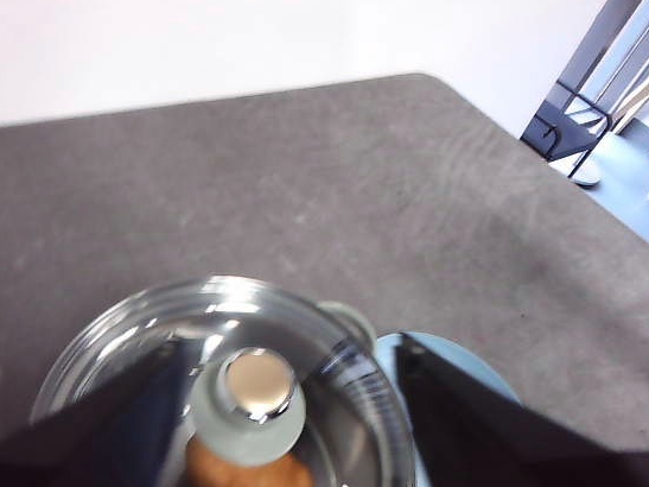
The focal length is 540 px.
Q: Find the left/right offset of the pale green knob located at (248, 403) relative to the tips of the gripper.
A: Best guess: 2.4 cm left.
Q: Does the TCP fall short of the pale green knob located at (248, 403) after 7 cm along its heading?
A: yes
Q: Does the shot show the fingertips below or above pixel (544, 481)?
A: In the shot, the fingertips are above pixel (544, 481).
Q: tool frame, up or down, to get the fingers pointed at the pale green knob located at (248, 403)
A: Shift down.
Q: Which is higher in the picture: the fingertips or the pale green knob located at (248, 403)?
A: The fingertips are higher in the picture.
